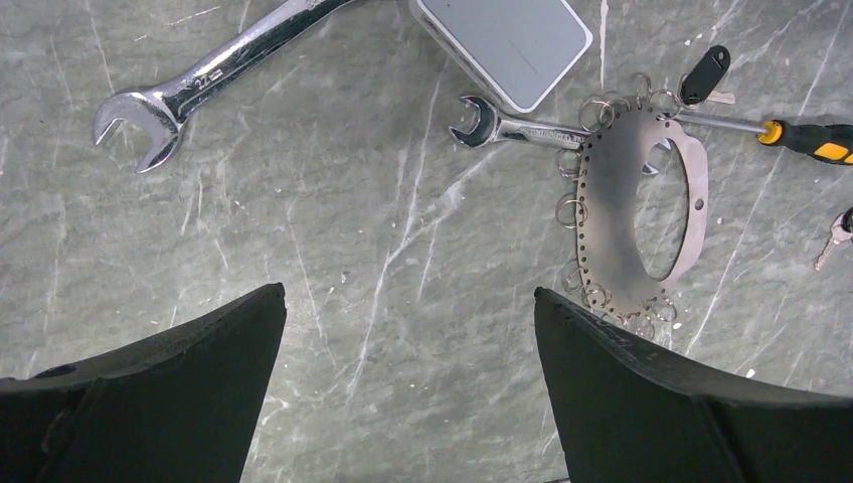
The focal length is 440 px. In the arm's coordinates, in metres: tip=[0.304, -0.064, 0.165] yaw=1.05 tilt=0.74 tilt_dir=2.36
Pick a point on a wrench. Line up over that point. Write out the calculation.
Wrench: pixel (155, 106)
Going straight down, the gripper lands at: (364, 229)
Offset right in the image ~ -0.121 m
Offset up in the image ~ 0.076 m
Image right, in the arm's axes = (cos(yaw), sin(yaw)) = (cos(1.05), sin(1.05)) = (0.498, 0.867)
Image up, in the arm's axes = (-sin(yaw), cos(yaw)) = (-0.867, 0.498)
Move = offset right * image right + offset up * image up = -0.121 * (0.498, 0.867) + 0.076 * (-0.867, 0.498) = (-0.126, -0.067) m
Target = tip + move = (0.304, -0.064) + (-0.126, -0.067) = (0.178, -0.131) m
Distance to move = sqrt((-0.126)**2 + (-0.067)**2) = 0.143 m
Lined up before moving (within 0.02 m)? 0.143 >= 0.02, so no
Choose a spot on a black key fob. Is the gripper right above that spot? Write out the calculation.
Black key fob: pixel (700, 83)
Going straight down, the gripper lands at: (364, 229)
Offset right in the image ~ 0.250 m
Offset up in the image ~ 0.107 m
Image right, in the arm's axes = (cos(yaw), sin(yaw)) = (cos(1.05), sin(1.05)) = (0.498, 0.867)
Image up, in the arm's axes = (-sin(yaw), cos(yaw)) = (-0.867, 0.498)
Move = offset right * image right + offset up * image up = 0.250 * (0.498, 0.867) + 0.107 * (-0.867, 0.498) = (0.032, 0.270) m
Target = tip + move = (0.304, -0.064) + (0.032, 0.270) = (0.336, 0.206) m
Distance to move = sqrt(0.032**2 + 0.270**2) = 0.272 m
Lined up (within 0.02 m)? 0.272 >= 0.02, so no
